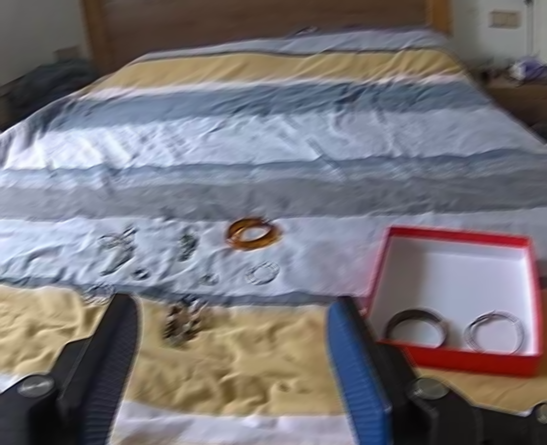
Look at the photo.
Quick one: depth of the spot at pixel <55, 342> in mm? Looks like 484mm.
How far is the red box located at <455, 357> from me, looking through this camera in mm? About 409mm from the camera.
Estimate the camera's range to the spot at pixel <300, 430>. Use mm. Estimated at 378mm.
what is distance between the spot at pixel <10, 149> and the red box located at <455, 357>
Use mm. The distance is about 1323mm.
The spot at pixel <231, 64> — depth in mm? Roughly 1645mm from the viewpoint.
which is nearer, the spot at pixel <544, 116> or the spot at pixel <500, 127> The spot at pixel <500, 127> is nearer.
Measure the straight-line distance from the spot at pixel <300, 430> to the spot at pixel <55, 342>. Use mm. Estimated: 320mm.
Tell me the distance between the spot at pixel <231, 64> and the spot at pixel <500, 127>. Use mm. Straight line: 1075mm.
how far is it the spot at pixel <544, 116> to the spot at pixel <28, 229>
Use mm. About 2013mm apart.
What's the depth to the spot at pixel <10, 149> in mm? 1174mm, roughly.
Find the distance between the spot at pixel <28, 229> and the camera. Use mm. Approximately 744mm.
